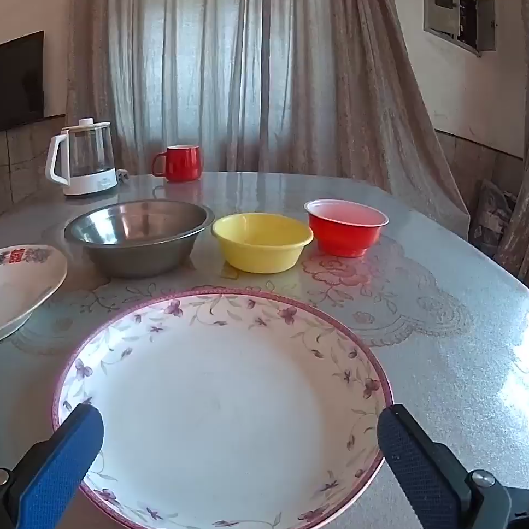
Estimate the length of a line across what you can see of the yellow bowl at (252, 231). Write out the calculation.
Physical size ≈ 9.4 cm
Edge pixels: (219, 243), (309, 243)
Size in the image = 309 - 219 = 90 px
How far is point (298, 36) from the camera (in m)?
1.406
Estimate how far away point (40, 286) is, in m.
0.304
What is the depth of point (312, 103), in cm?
159.0
